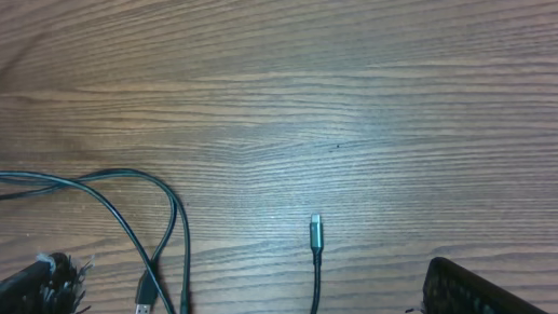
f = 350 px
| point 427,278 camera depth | 3.9 inches |
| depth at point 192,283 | 12.7 inches |
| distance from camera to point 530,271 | 11.4 inches |
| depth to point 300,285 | 12.2 inches |
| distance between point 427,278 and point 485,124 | 10.4 inches |
